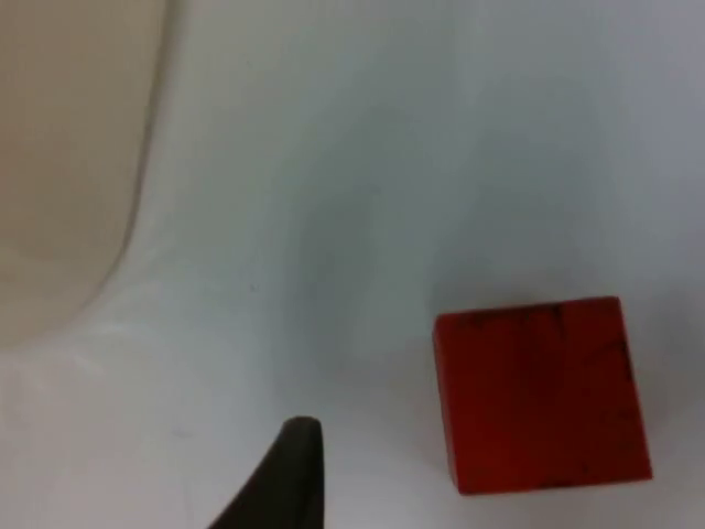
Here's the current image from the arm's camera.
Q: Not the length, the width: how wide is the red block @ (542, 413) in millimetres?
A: 49
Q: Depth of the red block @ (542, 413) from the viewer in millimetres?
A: 174
